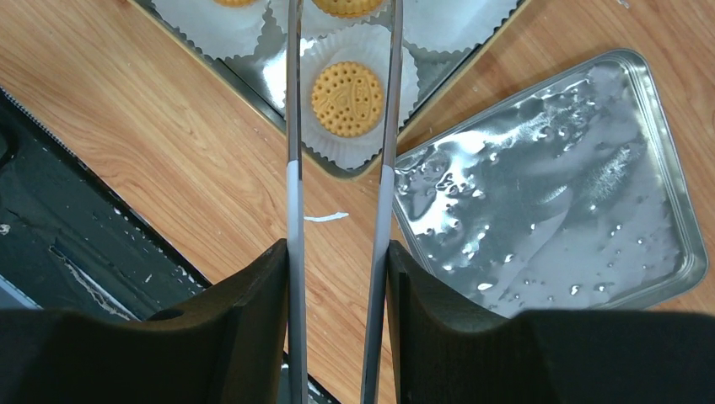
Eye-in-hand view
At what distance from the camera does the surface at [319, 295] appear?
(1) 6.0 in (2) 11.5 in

2

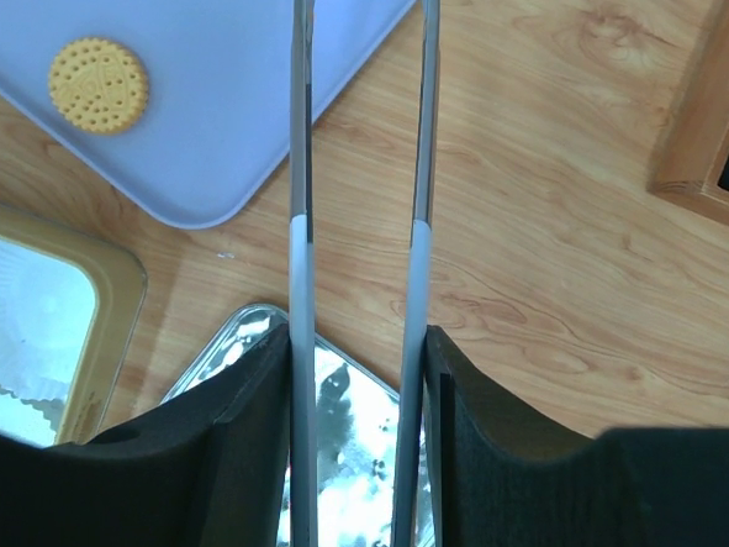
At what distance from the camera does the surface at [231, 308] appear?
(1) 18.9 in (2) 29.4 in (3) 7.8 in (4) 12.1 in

4

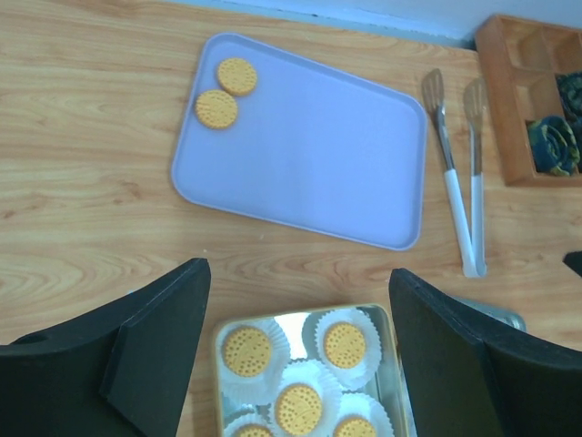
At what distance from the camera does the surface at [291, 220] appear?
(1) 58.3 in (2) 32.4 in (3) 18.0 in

3

